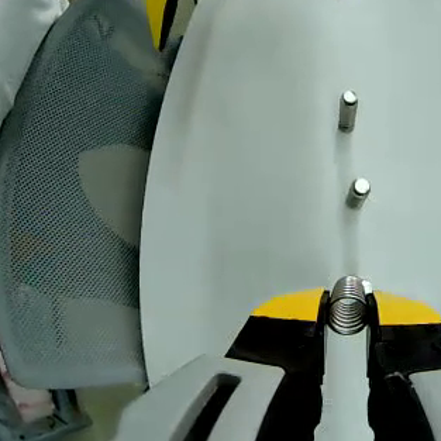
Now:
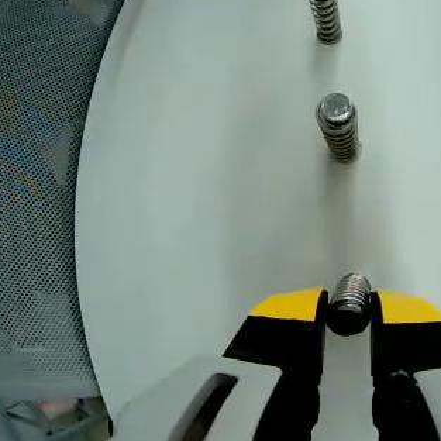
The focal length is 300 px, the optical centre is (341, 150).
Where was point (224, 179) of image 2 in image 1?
[279, 219]
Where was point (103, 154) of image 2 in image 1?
[174, 193]
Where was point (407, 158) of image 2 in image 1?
[390, 211]
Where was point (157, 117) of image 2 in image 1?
[224, 173]
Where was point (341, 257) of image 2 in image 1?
[351, 266]
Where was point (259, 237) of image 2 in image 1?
[302, 255]
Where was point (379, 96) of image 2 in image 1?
[375, 173]
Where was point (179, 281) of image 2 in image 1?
[243, 283]
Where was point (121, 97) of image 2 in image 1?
[188, 152]
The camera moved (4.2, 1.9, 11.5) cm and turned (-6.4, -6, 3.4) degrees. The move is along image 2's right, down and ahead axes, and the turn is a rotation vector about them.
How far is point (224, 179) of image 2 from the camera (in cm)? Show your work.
In image 1: (279, 219)
Lens distortion: too large to triangulate
Depth by eye ≈ 16.5 cm
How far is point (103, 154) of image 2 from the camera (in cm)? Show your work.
In image 1: (174, 193)
Lens distortion: too large to triangulate
Depth by eye ≈ 17.6 cm
